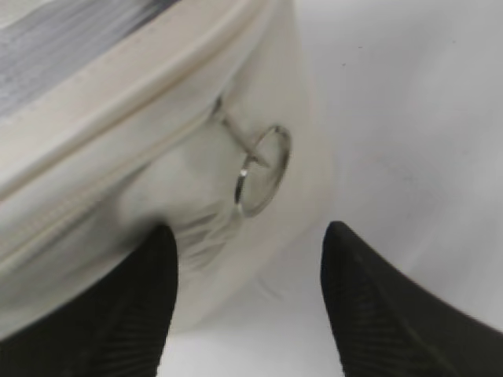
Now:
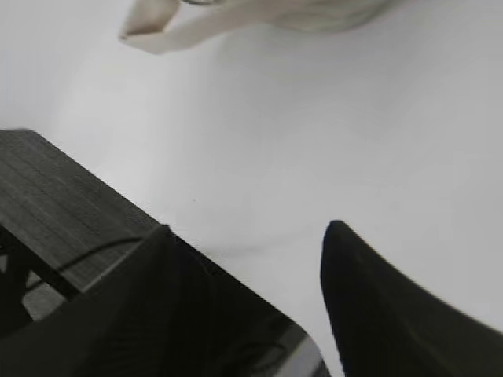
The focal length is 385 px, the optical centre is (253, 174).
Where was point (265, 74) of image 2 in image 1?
hidden
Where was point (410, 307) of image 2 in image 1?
on the gripper
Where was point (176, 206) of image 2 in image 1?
out of view
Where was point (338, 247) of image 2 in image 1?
on the gripper
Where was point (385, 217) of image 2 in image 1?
out of view
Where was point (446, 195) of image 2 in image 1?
out of view
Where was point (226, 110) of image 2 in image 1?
hidden
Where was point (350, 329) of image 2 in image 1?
on the gripper
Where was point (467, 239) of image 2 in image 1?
out of view
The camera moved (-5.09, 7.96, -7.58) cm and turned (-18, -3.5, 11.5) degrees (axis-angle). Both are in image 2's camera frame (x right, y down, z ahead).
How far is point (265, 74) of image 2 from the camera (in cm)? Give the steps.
Match in image 1: hidden, so can't triangulate
Estimated depth ≈ 26.2 cm
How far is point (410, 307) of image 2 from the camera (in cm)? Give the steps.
Match in image 1: it moves with the camera, so can't triangulate
Estimated depth ≈ 7.4 cm
